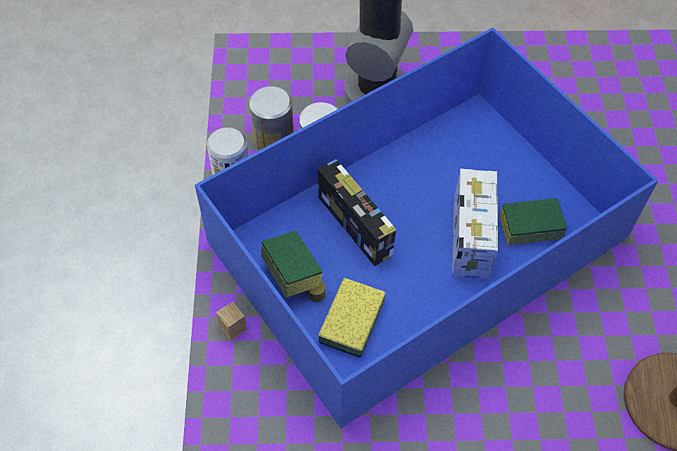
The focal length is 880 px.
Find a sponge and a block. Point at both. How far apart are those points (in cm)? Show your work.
Sponge: at (532, 221), depth ≈ 149.0 cm
Block: at (231, 320), depth ≈ 137.8 cm
Gap in the image plane ≈ 51.8 cm
Depth gap = 149.0 - 137.8 = 11.2 cm
Total distance = sqrt(gap in the image plane^2 + depth gap^2) = sqrt(51.8^2 + 11.2^2) = 53.0 cm
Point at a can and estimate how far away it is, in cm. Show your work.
Pixel: (271, 115)
Edges: (251, 119), (292, 114)
Span in the image = sqrt((292 - 251)^2 + (119 - 114)^2) = 41 px
Physical span ≈ 7.2 cm
Depth = focal length * physical span / span in the image = 880 * 7.2 / 41 = 154.5 cm
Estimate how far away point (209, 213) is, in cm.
137.9
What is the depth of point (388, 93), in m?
1.497
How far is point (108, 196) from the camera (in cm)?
240.8
